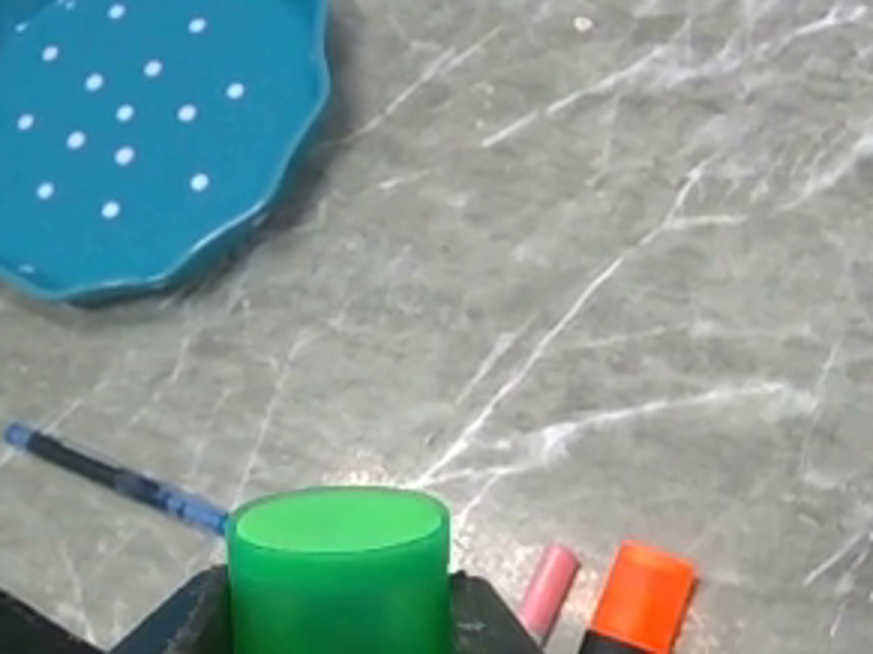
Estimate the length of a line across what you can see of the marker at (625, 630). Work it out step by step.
Actual size ~ 2.8 cm
Edge pixels: (591, 617), (672, 649)
Size in pixels = sqrt((672 - 591)**2 + (649 - 617)**2) = 87 px
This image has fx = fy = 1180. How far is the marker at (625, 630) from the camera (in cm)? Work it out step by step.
Distance from the camera = focal length * actual size / size in pixels = 1180 * 2.8 / 87 = 38.0 cm
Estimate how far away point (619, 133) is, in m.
0.461
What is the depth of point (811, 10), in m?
0.454
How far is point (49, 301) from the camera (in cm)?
51.4
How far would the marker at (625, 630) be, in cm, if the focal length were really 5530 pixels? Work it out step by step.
Distance from the camera = focal length * actual size / size in pixels = 5530 * 2.8 / 87 = 178.0 cm
